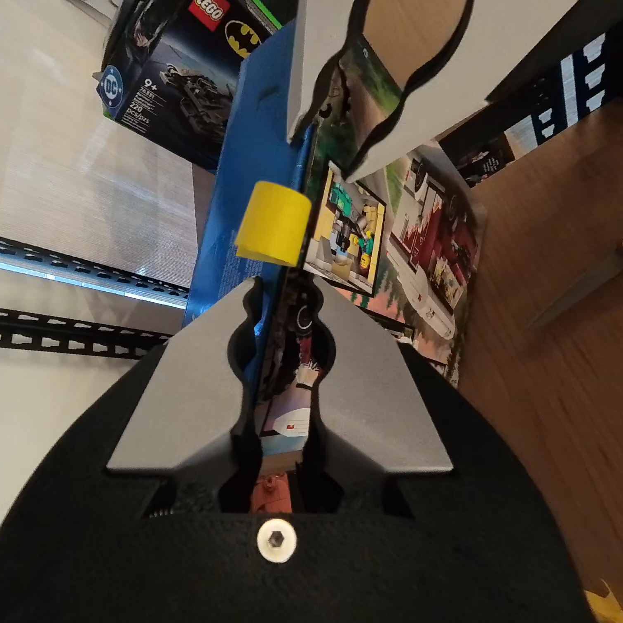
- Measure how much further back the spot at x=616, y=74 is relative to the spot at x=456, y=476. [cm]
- 21.5 cm
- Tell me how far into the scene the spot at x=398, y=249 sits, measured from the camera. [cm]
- 21.5 cm
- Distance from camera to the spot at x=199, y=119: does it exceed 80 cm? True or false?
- false
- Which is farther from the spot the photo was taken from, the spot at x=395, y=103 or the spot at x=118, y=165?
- the spot at x=118, y=165
